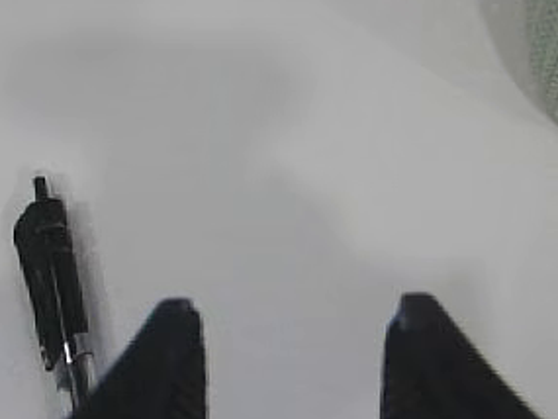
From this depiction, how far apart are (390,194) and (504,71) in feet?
0.197

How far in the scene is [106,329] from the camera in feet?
0.940

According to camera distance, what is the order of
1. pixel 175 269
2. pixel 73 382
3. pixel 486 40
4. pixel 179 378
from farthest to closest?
pixel 486 40 → pixel 175 269 → pixel 73 382 → pixel 179 378

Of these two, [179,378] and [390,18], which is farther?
[390,18]

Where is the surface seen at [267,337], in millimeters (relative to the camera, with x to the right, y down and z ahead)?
(-3, 37, 286)

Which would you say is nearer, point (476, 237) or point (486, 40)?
point (476, 237)

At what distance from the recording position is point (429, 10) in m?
0.327

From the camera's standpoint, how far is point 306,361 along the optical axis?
0.284 meters

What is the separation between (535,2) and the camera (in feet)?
0.917

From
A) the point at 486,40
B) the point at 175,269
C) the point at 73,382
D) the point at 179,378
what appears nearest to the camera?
the point at 179,378

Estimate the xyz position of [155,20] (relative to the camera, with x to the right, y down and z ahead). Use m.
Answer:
(-0.042, -0.064, 0.324)

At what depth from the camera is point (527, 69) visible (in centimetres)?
31.9

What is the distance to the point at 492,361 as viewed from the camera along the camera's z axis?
0.934ft

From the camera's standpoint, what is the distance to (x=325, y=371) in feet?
0.928

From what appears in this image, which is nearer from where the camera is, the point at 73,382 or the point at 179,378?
the point at 179,378

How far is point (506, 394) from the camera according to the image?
9.4cm

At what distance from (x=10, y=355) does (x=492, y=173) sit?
15.6cm

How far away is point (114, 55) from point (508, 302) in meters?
0.149

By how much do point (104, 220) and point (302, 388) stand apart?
0.079 meters

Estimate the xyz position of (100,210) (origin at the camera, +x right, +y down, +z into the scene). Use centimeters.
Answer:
(-5.5, 0.0, 30.0)

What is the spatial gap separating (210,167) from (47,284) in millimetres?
61

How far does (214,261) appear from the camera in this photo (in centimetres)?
29.4

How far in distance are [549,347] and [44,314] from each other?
147 mm
